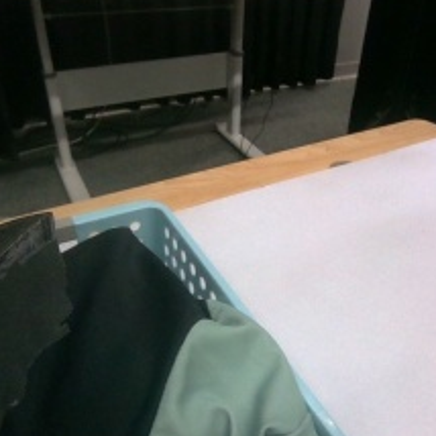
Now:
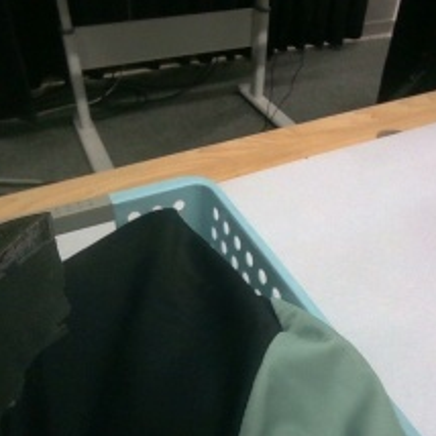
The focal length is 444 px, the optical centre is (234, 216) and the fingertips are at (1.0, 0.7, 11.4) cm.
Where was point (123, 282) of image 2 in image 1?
[78, 287]
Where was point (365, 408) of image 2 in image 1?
[271, 378]
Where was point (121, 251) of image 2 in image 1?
[78, 264]
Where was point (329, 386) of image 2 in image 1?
[242, 361]
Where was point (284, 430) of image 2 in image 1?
[200, 395]
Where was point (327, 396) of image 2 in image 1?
[240, 369]
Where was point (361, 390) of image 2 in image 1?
[269, 364]
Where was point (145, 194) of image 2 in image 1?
[104, 216]
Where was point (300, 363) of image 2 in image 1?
[218, 343]
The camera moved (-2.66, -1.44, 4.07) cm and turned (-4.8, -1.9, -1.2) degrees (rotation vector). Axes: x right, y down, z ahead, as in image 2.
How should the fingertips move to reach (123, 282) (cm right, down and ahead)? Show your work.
In image 1: (78, 287)
Lens distortion: small
With the camera's turn undone = (78, 287) rotated by (4.8, 1.9, 1.2) degrees = (95, 246)
Parallax in y = 246 - 282 = -36 px
Pixels from centre = 246 - 216 = 30 px
Depth = (focal length · move down - pixels from centre · move ahead) / parallax = (444 · (-1.44) - 30 · 4.07) / (-36) = (-639.36 - 122.1) / (-36) = -761.46 / (-36) = 21.2 cm
Right of the camera = (x - centre x) · depth / focal length = (123 - 234) · 21.2 / 444 = -5.3 cm
Down from the camera = (y - centre y) · depth / focal length = (282 - 216) · 21.2 / 444 = 3.2 cm
From the fingertips = (right, down, depth) - fingertips = (-5.3, 3.2, 21.2) - (1.0, 0.7, 11.4) = (-6.3, 2.5, 9.8) cm
Would closing now pinch that exact spot? no
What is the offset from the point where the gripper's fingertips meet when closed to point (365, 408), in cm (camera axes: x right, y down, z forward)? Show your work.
In image 1: (271, 378)
Lens distortion: small
With the camera's turn undone = (271, 378) rotated by (4.8, 1.9, 1.2) degrees = (282, 338)
Parallax in x = 282 - 365 = -83 px
Pixels from centre = 282 - 234 = 48 px
Depth = (focal length · move right - pixels from centre · move ahead) / parallax = (444 · (-2.66) - 48 · 4.07) / (-83) = (-1181.04 - 195.36) / (-83) = -1376.4 / (-83) = 16.6 cm
Right of the camera = (x - centre x) · depth / focal length = (365 - 234) · 16.6 / 444 = 4.9 cm
Down from the camera = (y - centre y) · depth / focal length = (408 - 216) · 16.6 / 444 = 7.2 cm
From the fingertips = (right, down, depth) - fingertips = (4.9, 7.2, 16.6) - (1.0, 0.7, 11.4) = (3.9, 6.5, 5.2) cm
Would closing now pinch that exact spot? no
